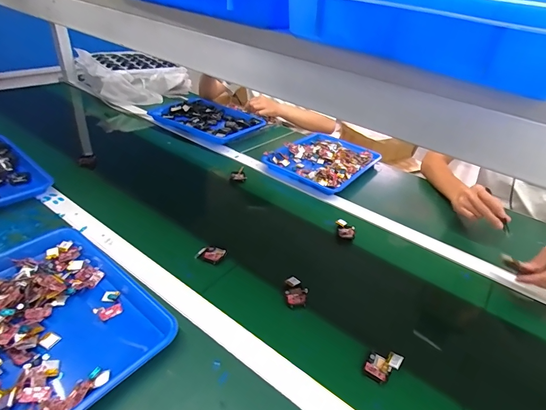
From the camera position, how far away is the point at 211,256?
0.623 metres

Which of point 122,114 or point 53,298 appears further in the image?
point 122,114

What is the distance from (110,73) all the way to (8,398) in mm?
999

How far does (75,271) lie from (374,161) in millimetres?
757

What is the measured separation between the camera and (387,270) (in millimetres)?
696

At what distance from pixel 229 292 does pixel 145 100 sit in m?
0.879

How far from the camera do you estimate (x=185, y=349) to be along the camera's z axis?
488 mm

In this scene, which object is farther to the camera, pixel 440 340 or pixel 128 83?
pixel 128 83

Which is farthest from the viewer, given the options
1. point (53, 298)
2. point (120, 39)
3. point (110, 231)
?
point (110, 231)

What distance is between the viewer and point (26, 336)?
0.472 meters

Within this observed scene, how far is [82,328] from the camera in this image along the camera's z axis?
0.505 m

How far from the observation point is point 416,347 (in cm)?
98.8

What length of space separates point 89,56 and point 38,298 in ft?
3.328

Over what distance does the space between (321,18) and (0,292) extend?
55.2 cm

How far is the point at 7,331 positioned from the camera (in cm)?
47.4

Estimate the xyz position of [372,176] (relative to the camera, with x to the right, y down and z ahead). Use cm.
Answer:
(29.1, -8.5, 96.4)

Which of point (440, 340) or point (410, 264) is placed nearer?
point (410, 264)

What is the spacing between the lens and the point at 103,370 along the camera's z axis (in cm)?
45.3

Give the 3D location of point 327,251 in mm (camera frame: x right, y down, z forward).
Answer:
(118, 98, 714)

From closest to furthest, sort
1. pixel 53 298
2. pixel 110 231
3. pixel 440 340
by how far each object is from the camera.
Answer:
pixel 53 298, pixel 110 231, pixel 440 340

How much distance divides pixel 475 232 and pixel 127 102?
120.3cm

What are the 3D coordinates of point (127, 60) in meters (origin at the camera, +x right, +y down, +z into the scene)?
(-0.532, -0.532, 1.265)

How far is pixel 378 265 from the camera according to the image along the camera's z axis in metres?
0.696
